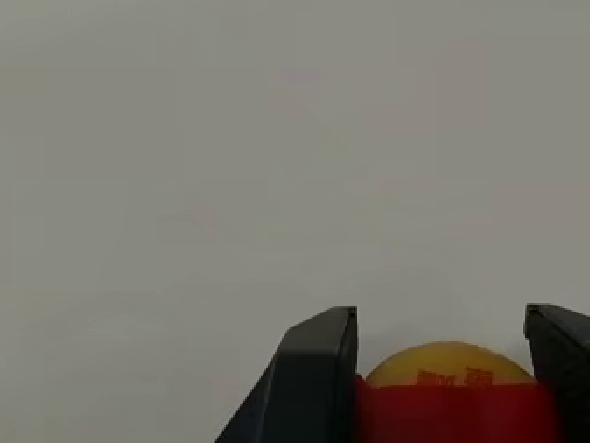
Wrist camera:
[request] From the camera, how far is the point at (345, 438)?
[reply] 76 mm
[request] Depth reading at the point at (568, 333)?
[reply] 80 mm
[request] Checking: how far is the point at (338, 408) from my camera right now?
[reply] 72 mm
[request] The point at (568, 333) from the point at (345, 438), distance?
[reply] 29 mm
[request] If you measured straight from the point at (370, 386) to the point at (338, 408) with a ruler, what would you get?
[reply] 13 mm
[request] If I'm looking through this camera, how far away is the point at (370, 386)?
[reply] 83 mm
